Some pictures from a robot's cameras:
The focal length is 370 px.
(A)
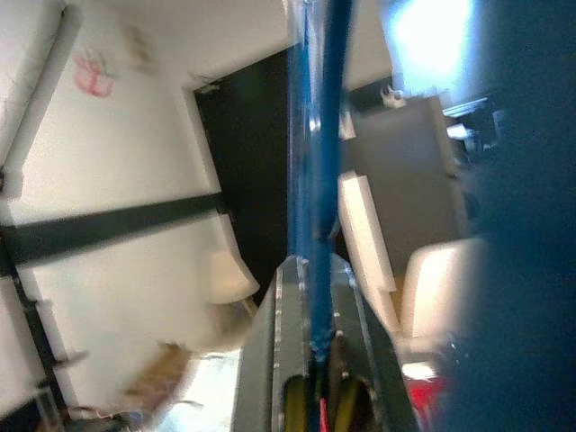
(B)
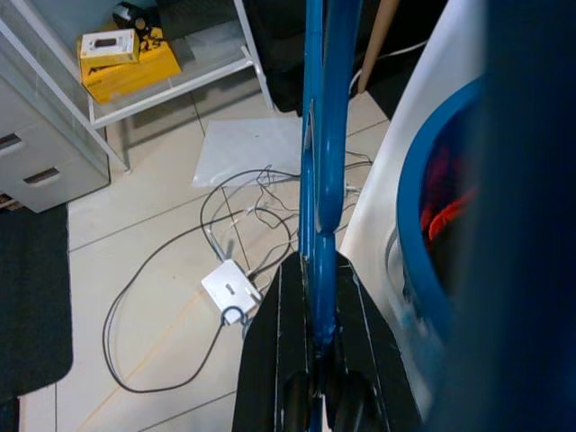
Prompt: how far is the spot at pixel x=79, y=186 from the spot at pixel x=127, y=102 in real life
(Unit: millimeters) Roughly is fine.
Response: 294

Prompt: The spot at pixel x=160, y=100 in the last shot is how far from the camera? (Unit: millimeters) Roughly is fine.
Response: 1008

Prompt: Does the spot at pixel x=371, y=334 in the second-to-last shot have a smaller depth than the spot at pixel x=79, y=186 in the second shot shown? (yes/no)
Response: yes

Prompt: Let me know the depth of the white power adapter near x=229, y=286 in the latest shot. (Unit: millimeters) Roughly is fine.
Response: 883

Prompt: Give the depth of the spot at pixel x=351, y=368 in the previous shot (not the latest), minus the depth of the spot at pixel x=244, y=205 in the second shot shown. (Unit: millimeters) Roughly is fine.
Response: -943

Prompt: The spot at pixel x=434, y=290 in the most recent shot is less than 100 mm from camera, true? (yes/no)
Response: no

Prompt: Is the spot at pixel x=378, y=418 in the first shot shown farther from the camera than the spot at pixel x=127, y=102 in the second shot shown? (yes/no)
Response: no

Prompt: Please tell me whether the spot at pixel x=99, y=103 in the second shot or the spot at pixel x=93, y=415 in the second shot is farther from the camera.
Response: spot at pixel x=99, y=103 in the second shot

